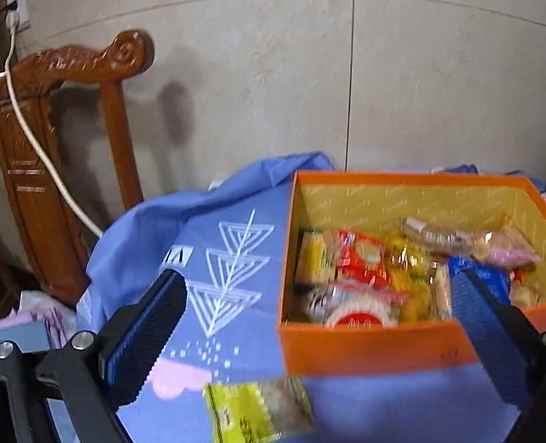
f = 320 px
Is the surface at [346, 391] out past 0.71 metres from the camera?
Nope
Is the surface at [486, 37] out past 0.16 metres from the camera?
Yep
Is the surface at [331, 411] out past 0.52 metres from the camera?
Nope
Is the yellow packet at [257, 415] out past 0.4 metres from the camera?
Nope
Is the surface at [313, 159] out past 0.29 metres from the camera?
Yep
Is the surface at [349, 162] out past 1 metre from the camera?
Nope
